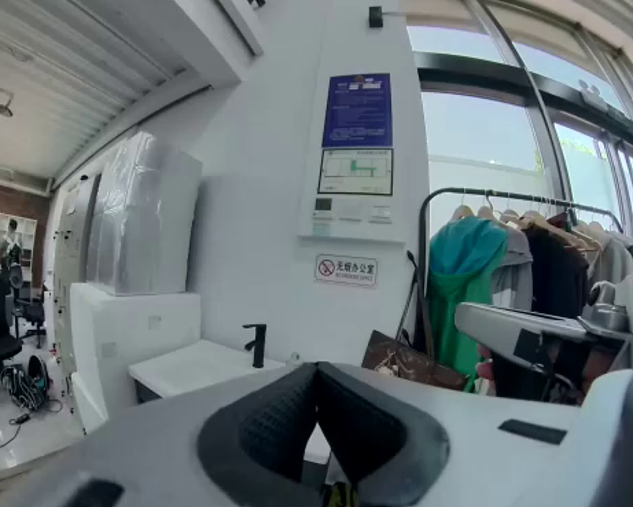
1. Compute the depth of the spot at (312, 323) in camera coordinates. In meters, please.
about 0.822 m
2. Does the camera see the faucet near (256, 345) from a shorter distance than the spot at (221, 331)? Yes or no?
yes
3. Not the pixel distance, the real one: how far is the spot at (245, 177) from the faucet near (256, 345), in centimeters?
about 79.6 cm
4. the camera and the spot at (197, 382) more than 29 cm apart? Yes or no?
yes
